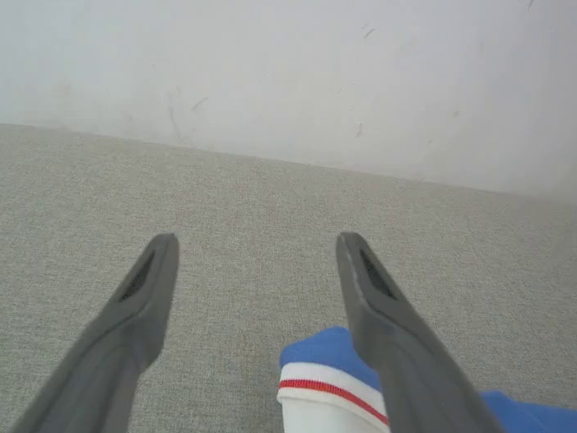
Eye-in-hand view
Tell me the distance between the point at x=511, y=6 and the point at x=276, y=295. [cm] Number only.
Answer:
45.3
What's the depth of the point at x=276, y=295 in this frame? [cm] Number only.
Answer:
28.2
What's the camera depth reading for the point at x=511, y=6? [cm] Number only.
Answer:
47.3
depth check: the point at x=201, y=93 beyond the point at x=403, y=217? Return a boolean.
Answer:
true
